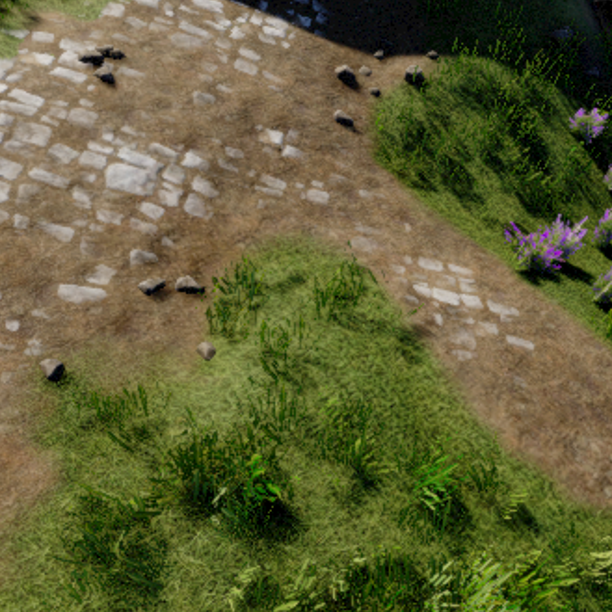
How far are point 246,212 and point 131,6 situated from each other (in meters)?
3.78

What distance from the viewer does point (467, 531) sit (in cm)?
474

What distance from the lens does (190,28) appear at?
9.33m

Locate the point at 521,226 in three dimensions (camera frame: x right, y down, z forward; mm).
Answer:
(3236, -1182, 8705)

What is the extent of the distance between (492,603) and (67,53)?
803 centimetres

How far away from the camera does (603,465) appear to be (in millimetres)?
5322

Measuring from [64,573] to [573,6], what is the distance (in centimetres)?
1328

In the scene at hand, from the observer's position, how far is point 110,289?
644 cm

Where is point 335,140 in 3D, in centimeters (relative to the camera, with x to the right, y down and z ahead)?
(49, -227, 884)

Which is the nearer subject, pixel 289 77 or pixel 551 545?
pixel 551 545

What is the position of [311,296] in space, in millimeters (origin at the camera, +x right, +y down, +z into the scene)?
(101, -72, 6668)

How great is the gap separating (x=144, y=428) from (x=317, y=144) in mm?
4982

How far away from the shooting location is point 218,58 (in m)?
9.07

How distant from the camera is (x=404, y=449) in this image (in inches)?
205

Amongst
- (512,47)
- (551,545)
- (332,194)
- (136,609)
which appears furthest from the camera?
(512,47)

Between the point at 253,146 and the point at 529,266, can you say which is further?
the point at 253,146

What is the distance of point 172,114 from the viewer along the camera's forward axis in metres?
8.17

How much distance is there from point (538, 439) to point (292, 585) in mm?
2739

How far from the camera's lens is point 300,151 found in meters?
8.51

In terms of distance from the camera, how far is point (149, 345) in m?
6.12

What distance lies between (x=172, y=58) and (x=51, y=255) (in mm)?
3664

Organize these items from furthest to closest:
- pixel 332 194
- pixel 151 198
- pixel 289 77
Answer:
1. pixel 289 77
2. pixel 332 194
3. pixel 151 198

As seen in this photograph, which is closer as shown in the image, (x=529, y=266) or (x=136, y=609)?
(x=136, y=609)
